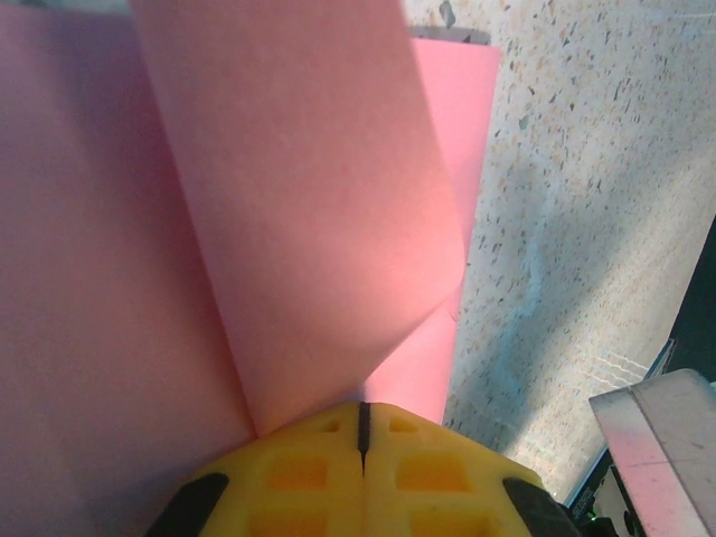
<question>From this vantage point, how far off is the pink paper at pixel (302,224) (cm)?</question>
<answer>6.3 cm</answer>
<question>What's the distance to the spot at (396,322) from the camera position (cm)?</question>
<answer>8.8 cm</answer>
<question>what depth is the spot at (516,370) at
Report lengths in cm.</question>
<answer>16.1 cm</answer>
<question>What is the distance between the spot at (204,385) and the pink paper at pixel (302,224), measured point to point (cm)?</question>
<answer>2.8 cm</answer>
